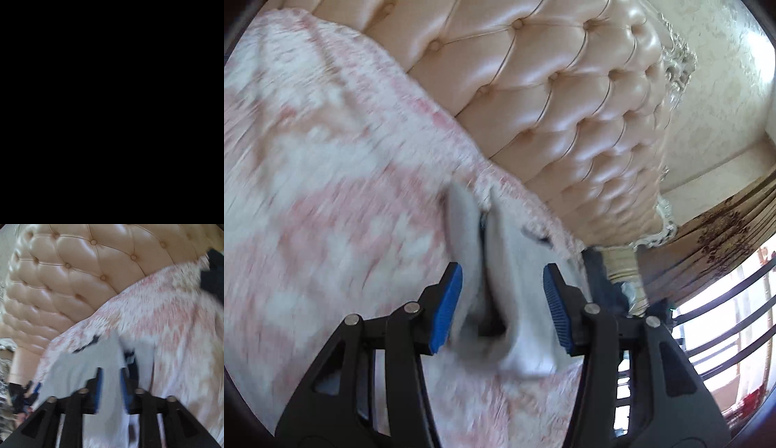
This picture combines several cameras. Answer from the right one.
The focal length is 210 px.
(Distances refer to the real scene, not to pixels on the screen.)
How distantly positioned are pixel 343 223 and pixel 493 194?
257 mm

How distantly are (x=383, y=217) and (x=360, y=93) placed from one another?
0.480 feet

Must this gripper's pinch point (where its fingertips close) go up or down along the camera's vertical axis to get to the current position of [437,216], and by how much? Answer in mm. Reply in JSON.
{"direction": "up", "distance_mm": 37}

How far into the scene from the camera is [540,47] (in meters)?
0.284

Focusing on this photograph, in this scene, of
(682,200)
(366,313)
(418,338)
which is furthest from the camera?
(682,200)

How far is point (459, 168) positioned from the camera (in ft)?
0.898

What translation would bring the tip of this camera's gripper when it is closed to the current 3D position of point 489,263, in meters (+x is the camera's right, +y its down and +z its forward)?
(-0.011, 0.003, 0.047)

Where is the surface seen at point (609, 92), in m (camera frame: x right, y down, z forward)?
(0.239, -0.280, 0.373)

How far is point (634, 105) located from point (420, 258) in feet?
1.874

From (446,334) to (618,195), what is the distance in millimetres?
794

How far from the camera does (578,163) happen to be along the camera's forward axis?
1.763 feet

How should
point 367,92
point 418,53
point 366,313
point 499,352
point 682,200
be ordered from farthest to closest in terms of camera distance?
point 682,200 → point 418,53 → point 367,92 → point 499,352 → point 366,313

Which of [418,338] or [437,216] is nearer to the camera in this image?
[418,338]

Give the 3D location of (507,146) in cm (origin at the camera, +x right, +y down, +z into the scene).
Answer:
(1.2, -15.9, 46.1)

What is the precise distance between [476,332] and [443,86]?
0.374 metres

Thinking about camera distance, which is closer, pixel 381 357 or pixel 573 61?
pixel 381 357

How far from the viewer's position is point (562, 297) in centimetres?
9.0

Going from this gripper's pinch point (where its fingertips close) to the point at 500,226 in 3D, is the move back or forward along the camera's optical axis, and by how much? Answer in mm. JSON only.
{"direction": "forward", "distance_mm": 80}

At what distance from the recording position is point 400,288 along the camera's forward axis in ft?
0.373

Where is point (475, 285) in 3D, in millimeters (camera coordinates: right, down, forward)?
(-21, 52, 158)

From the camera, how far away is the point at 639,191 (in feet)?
2.391

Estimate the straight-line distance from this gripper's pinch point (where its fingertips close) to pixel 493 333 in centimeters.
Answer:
5.3

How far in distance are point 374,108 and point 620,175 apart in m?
0.689

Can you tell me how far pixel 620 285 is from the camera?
1.973ft

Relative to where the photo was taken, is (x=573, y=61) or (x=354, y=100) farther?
(x=573, y=61)

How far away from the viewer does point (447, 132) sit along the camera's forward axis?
29.2 centimetres

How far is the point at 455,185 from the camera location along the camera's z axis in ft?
0.668
